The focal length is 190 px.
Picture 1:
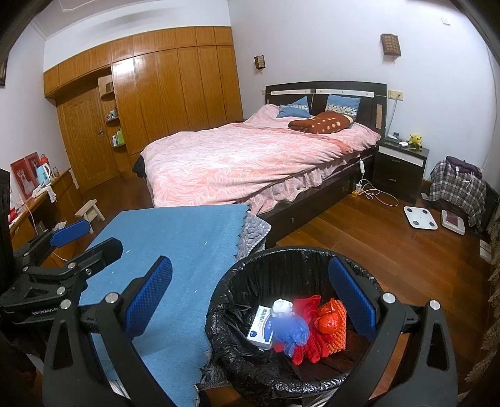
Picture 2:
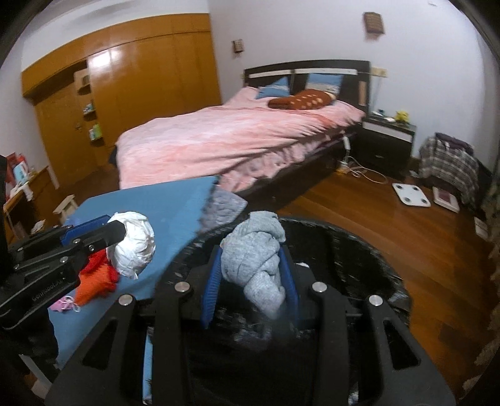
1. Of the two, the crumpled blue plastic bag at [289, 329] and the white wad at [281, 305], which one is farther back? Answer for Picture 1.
the white wad
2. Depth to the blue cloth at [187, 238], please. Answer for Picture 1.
53.4 cm
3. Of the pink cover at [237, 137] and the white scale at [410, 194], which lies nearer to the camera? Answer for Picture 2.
the pink cover
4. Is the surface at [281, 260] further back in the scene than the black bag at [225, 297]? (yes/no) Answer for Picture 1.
yes
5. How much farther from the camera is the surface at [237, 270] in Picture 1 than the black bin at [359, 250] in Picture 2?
10.9 cm
